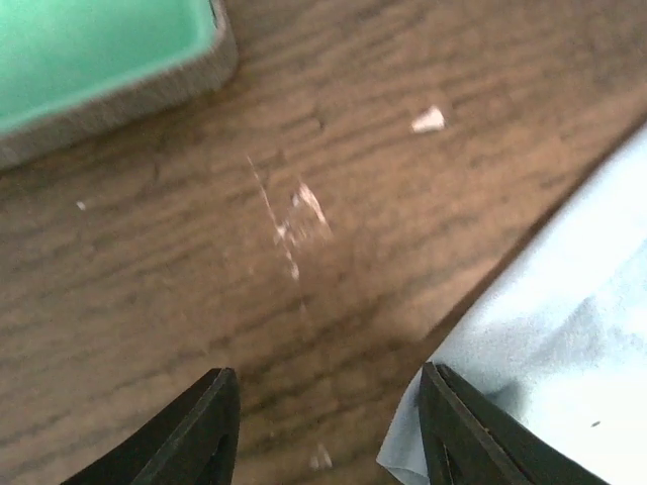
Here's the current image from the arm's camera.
* **the spot at (130,90) depth estimate (centimetres):** 8.8
* **depth reading for the spot at (593,247) (centimetres):** 9.2
* **the spot at (452,316) to the spot at (593,247) straight line (centimetres):** 3.7
* **lens-to-spot at (452,316) distance (centimetres):** 9.8
* **depth to the spot at (178,43) (centimetres):** 10.3
* **the spot at (435,83) z-depth (centimetres):** 10.0
* **the spot at (556,336) camera range (centimetres):** 9.1
